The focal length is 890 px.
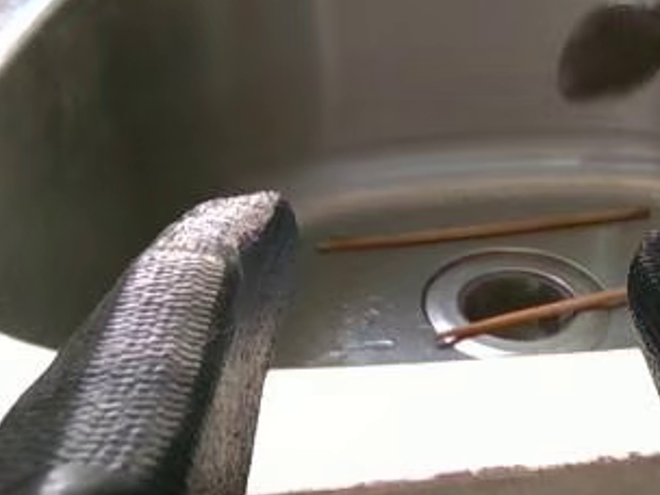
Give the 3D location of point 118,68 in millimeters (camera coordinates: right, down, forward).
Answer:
(-101, -86, 425)

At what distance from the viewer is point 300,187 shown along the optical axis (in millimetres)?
581

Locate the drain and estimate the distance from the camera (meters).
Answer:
[513,285], 0.530 meters

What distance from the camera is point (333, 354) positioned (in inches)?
19.06

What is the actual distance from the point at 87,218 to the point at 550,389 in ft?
0.868

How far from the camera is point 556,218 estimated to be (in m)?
0.577

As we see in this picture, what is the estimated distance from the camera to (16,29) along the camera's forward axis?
1.088 ft

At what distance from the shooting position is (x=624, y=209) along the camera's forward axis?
1.889 feet

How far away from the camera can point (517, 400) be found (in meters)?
0.136

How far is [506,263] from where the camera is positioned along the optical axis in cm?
54.8

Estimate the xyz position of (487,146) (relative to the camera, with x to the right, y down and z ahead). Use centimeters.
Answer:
(10.8, -7.0, 60.3)

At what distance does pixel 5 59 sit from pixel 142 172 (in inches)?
6.04

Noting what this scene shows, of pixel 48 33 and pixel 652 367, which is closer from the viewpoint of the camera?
pixel 652 367

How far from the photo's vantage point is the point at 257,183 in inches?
22.12

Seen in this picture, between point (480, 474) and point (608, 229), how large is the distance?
472 millimetres

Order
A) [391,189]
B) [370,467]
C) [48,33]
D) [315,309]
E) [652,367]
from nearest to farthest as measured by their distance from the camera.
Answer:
[652,367], [370,467], [48,33], [315,309], [391,189]

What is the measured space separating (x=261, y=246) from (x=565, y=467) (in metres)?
0.058

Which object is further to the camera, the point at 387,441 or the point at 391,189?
the point at 391,189

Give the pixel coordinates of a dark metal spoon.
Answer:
(617, 46)
